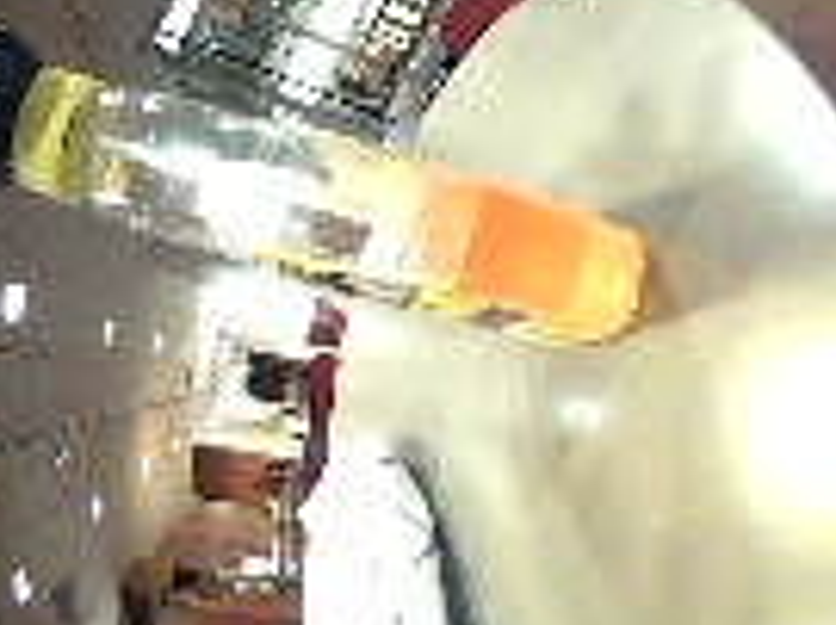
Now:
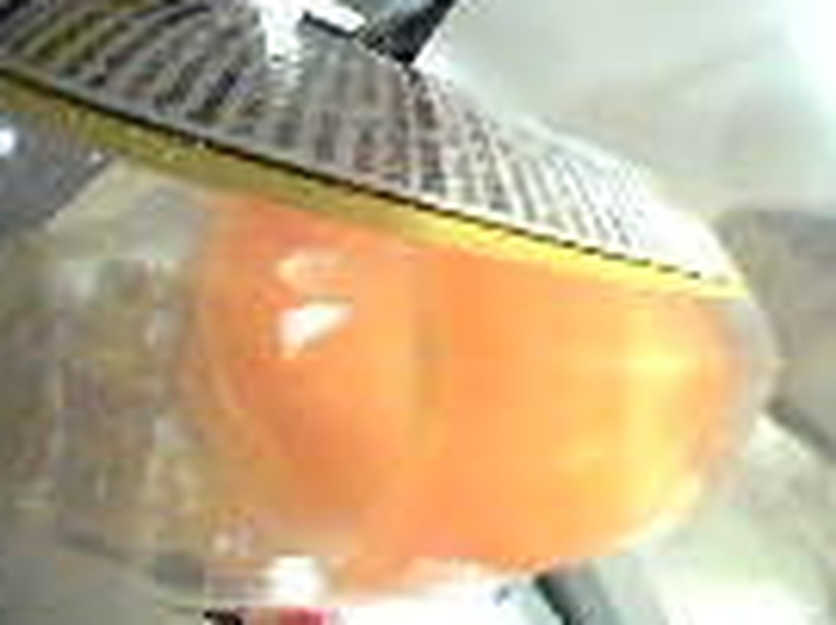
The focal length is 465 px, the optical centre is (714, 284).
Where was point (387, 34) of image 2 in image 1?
hidden
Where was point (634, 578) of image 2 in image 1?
[445, 447]
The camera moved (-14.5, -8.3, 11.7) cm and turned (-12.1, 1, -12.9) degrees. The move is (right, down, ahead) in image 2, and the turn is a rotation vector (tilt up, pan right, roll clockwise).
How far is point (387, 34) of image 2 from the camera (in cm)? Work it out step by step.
Same point in image 1: hidden, so can't triangulate
Depth ~ 353.0 cm
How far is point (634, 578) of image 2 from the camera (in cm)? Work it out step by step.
Same point in image 1: (445, 447)
Lens distortion: too large to triangulate
Depth ~ 12.5 cm
